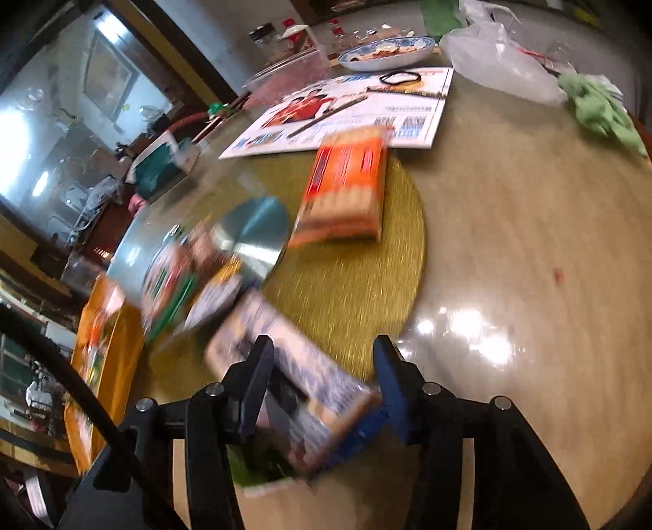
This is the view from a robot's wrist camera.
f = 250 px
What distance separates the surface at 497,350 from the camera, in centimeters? The camera is 11.4 centimeters from the surface at 497,350.
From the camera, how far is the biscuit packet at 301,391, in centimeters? The depth is 10.3 centimeters.
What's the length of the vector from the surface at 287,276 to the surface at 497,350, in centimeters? About 14.9 centimeters apart.
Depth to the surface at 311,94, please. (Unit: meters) It's about 0.329 meters away.
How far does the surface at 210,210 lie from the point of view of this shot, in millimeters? It's about 284 millimeters away.
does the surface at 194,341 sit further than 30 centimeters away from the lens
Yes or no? no
